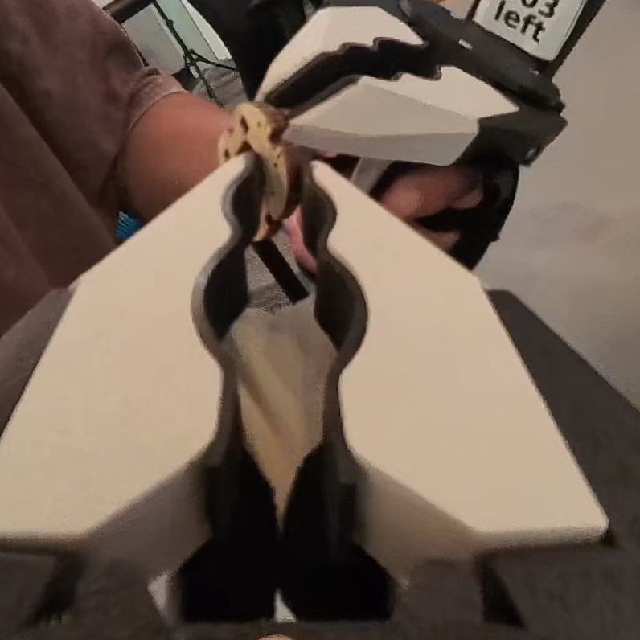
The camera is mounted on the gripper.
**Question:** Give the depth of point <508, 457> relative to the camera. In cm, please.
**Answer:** 7.5 cm, roughly.

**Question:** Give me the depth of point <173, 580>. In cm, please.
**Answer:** 26.5 cm.

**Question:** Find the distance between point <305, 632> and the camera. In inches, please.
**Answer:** It's roughly 2.2 in from the lens.

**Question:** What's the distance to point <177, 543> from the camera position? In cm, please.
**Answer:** Maybe 7.4 cm.

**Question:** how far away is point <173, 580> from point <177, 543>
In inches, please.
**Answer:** roughly 8.2 in

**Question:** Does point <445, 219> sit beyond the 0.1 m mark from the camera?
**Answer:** yes

